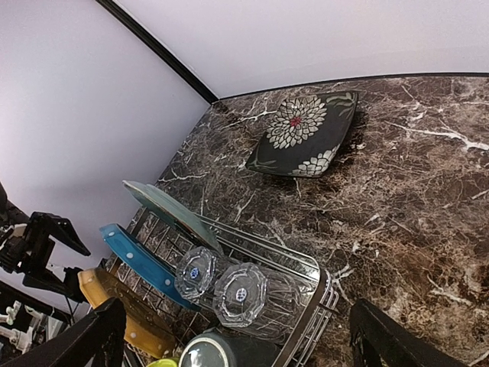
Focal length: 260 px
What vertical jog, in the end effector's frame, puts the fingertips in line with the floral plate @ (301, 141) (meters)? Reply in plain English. In the gripper's own frame, the vertical correction needed to align with the floral plate @ (301, 141) is 0.043 m down.
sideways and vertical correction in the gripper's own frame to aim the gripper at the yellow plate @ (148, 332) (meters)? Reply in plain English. Aligning the claw with the yellow plate @ (148, 332) in the gripper's frame takes 0.116 m left and 0.212 m down.
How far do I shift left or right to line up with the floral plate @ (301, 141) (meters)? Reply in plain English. The left/right displacement of the floral plate @ (301, 141) relative to the tool tip is 0.115 m right.
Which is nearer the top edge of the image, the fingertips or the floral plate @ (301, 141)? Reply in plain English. The floral plate @ (301, 141) is nearer the top of the image than the fingertips.
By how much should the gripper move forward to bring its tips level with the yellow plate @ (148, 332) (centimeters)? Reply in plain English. Depth-wise, along the approach, the yellow plate @ (148, 332) lies in front of the fingers by 11.6 cm.
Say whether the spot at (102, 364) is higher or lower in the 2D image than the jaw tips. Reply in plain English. The spot at (102, 364) is lower in the 2D image.
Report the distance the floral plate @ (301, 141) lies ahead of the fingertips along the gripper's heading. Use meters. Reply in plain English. The along-axis distance from the fingertips to the floral plate @ (301, 141) works out to 0.393 m.
